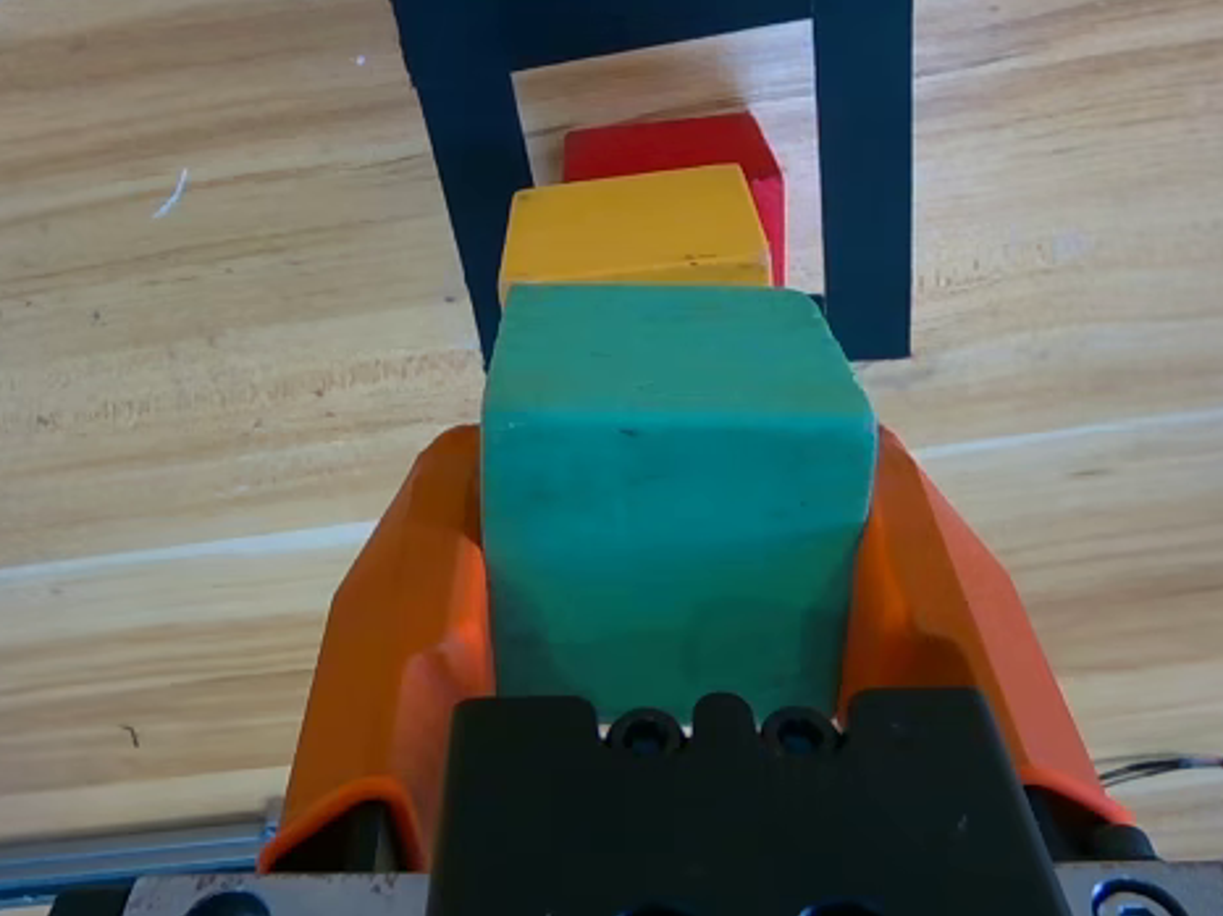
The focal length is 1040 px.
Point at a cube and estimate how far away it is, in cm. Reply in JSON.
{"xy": [667, 484], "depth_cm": 10.9}
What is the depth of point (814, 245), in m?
0.233
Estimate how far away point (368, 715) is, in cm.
9.0
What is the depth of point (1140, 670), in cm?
30.5
